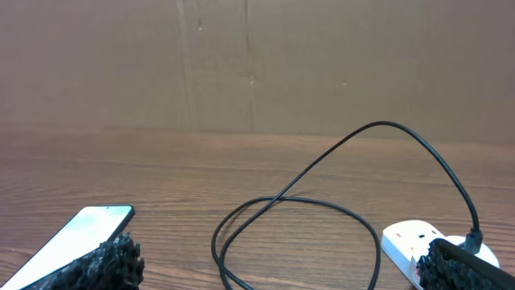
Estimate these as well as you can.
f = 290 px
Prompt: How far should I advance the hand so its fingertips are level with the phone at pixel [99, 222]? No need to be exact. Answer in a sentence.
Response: The forward distance from the fingertips along the gripper's pointing direction to the phone at pixel [99, 222] is 23 centimetres.

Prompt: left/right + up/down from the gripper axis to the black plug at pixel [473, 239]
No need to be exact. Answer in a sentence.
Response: The sideways and vertical offset from the gripper's axis to the black plug at pixel [473, 239] is 16 centimetres to the right and 10 centimetres down.

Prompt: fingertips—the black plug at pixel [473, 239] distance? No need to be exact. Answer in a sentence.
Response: The distance from the fingertips to the black plug at pixel [473, 239] is 22 centimetres.

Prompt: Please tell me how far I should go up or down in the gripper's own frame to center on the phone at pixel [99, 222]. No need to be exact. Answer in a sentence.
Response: For the arm to point straight at the phone at pixel [99, 222], its up/down shift in the end effector's frame is 18 centimetres down.

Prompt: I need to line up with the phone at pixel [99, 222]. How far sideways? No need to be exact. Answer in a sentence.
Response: The horizontal offset in the image from the tool tip to the phone at pixel [99, 222] is 24 centimetres to the left.

